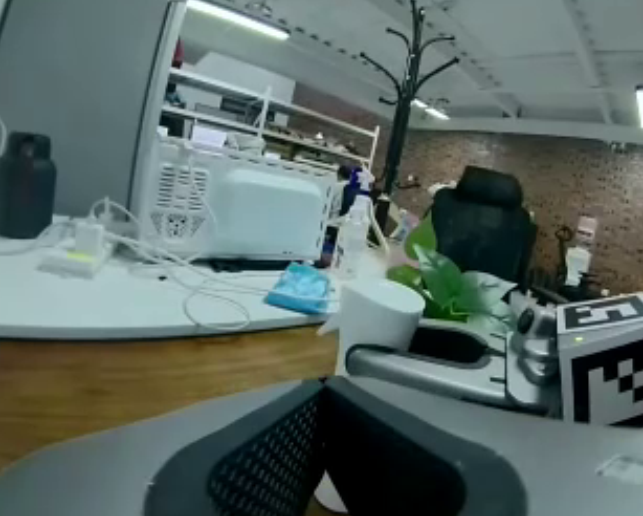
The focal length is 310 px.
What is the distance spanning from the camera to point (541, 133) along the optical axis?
346.7cm

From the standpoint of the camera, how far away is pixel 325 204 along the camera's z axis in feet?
2.534

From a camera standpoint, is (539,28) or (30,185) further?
(539,28)

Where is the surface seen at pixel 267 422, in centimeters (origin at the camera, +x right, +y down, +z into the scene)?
(-1.5, 4.6, 8.4)

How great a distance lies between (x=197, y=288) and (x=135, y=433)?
49.1 centimetres

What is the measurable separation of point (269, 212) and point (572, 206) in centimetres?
425.3

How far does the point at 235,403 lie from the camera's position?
0.312 feet

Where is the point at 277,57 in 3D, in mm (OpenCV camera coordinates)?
(-540, -2493, 3439)

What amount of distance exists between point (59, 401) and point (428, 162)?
5.040 meters

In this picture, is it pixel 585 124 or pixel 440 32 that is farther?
pixel 585 124

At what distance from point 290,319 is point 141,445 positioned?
46.4 cm

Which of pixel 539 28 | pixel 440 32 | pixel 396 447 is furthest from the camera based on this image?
pixel 440 32

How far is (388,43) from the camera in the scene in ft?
9.866

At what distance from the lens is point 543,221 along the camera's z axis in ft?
11.933

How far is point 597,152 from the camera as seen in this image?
3.062 m

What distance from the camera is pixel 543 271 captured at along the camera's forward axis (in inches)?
145.18

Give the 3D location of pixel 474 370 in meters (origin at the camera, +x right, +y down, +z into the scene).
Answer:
(0.092, 0.069, 0.181)

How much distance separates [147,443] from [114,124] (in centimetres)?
100.6

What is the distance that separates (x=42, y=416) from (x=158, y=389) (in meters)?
0.122

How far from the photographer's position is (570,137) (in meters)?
3.261

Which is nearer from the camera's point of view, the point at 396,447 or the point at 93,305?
the point at 396,447

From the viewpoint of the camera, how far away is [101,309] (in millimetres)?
383

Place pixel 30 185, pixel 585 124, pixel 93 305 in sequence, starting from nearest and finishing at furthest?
1. pixel 93 305
2. pixel 30 185
3. pixel 585 124
